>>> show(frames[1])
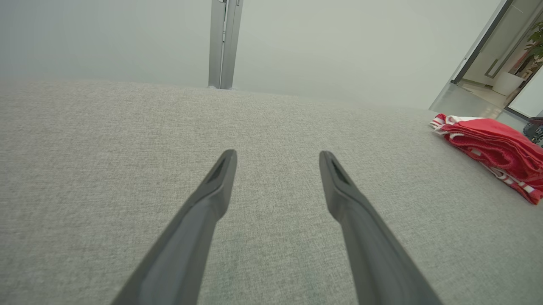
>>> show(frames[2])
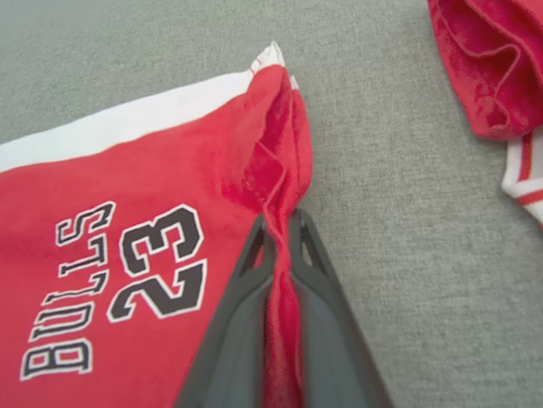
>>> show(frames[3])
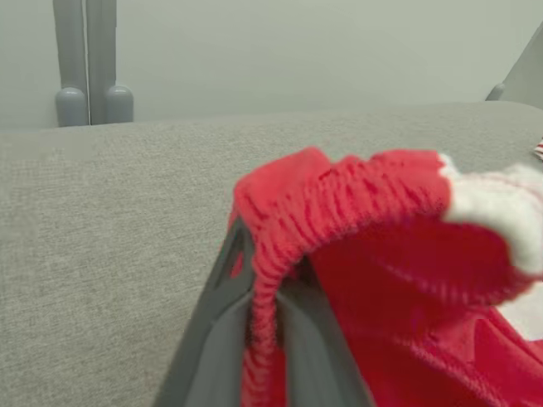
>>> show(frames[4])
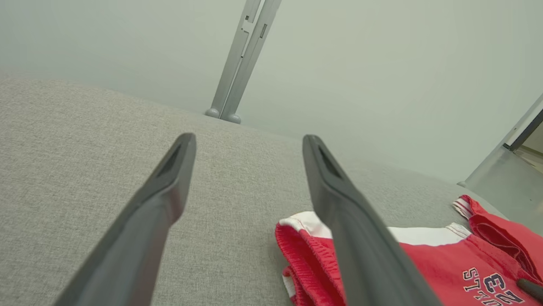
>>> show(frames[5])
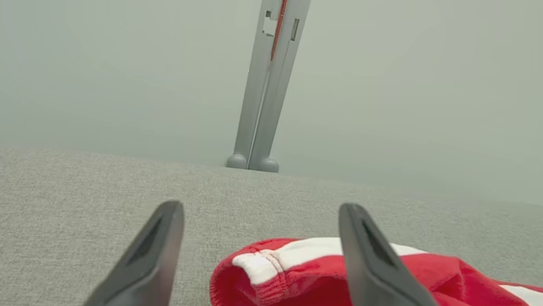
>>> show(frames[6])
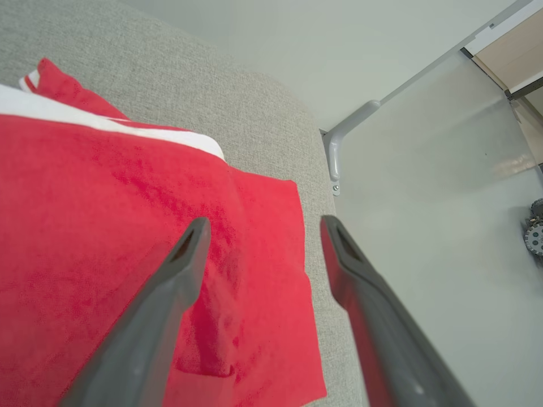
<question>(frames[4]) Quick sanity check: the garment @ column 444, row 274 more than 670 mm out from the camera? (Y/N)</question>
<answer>N</answer>
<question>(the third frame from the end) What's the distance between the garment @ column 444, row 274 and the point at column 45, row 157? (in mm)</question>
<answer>437 mm</answer>
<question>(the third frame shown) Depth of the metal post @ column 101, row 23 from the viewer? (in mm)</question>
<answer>510 mm</answer>
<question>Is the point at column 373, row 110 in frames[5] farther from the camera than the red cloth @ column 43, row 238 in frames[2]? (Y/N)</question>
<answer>Y</answer>
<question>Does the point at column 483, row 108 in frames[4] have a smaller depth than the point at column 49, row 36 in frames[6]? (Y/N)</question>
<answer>N</answer>
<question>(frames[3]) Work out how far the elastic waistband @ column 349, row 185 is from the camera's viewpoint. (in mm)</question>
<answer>74 mm</answer>
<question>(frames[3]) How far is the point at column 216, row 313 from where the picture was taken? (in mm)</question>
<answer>71 mm</answer>
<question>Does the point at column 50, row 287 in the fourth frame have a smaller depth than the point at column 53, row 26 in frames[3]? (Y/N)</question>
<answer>Y</answer>
